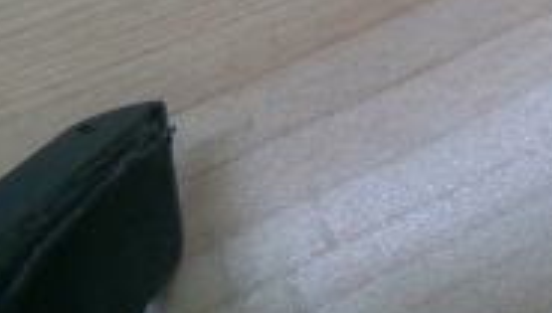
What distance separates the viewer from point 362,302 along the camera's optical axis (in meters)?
0.099

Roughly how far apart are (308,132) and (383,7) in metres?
0.026

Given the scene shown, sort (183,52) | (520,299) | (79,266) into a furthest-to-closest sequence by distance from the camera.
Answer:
(183,52), (520,299), (79,266)

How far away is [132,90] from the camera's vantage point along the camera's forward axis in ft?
0.380

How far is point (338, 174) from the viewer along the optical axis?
0.343 ft

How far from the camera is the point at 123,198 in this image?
0.079m

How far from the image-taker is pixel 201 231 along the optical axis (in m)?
0.107

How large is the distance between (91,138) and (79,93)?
3.9cm

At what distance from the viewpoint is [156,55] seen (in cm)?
11.7

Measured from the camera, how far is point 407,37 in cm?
10.8

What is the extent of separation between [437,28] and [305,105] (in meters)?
0.026

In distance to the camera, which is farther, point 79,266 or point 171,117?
point 171,117

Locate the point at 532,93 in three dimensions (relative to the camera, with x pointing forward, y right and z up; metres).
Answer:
(0.100, 0.042, 0.010)

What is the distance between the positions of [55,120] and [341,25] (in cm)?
5.0

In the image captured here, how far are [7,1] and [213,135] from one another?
0.153ft

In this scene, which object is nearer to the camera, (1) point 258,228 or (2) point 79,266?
(2) point 79,266

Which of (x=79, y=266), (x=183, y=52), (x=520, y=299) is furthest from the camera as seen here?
(x=183, y=52)

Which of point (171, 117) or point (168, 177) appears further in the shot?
point (171, 117)

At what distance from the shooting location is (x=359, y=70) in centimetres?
10.8

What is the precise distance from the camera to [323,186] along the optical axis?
10.5 cm

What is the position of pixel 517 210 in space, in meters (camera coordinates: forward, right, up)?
(0.097, 0.037, -0.009)

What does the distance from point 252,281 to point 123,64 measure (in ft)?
0.143

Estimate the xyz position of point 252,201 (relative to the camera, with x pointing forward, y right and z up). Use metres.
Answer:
(0.107, -0.003, -0.007)
